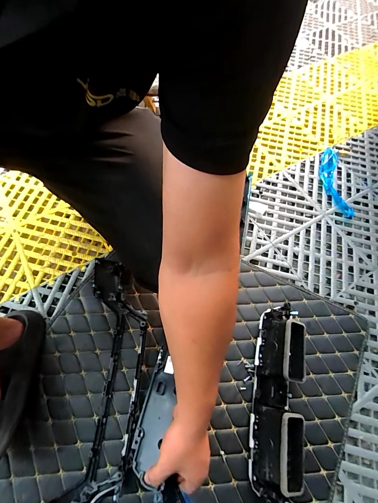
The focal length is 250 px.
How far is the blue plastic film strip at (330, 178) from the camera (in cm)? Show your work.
Opposite edges: (327, 148), (347, 218)
Physical span ≈ 23.4 cm
Span in pixels = √((347 − 327)² + (218 − 148)²) = 73 px
Distance = focal length × physical span / span in pixels = 250 × 23.4 / 73 = 80.1 cm
